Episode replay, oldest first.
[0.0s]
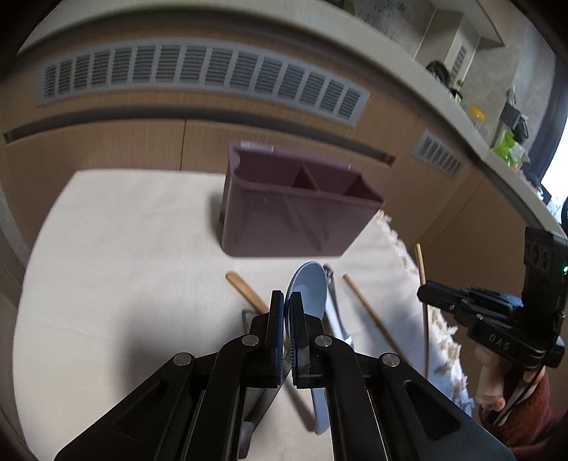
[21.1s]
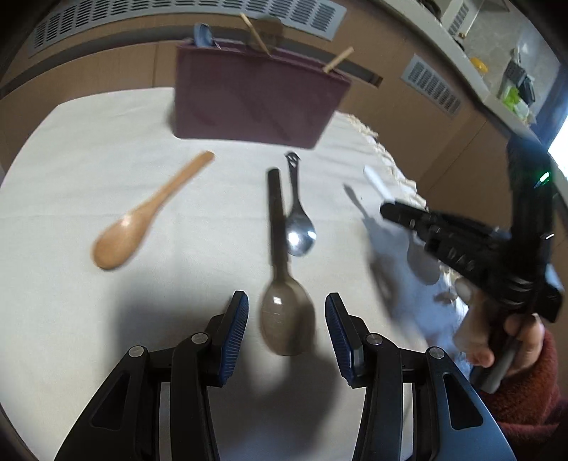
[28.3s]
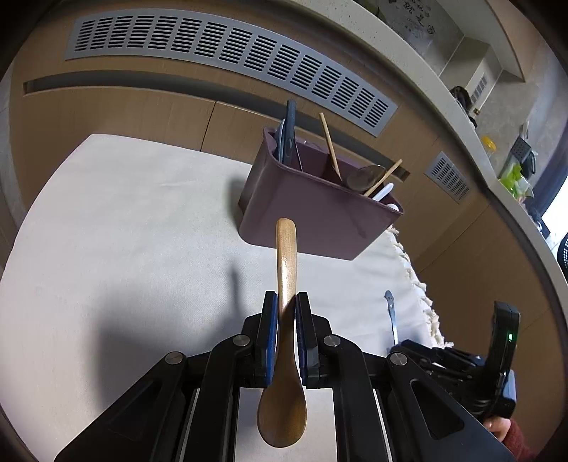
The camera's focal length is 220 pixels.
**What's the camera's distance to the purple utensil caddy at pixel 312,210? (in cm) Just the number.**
21.8

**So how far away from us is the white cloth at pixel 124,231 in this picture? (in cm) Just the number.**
17.5

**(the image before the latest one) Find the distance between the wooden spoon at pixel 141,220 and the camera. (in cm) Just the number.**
13.0

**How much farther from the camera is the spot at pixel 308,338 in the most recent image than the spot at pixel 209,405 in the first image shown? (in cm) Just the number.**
3.9

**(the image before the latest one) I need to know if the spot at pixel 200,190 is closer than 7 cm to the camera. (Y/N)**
N

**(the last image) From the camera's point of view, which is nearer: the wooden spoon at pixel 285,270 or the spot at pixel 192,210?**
wooden spoon at pixel 285,270

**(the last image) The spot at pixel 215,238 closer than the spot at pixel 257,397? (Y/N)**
N

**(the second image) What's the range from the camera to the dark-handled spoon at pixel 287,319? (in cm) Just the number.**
13.2

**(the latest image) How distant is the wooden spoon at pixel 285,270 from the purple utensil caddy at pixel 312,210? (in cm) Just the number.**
11.1

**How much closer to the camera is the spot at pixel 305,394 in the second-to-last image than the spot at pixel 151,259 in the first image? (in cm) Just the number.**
9.8

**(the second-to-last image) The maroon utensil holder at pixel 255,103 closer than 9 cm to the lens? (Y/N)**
N

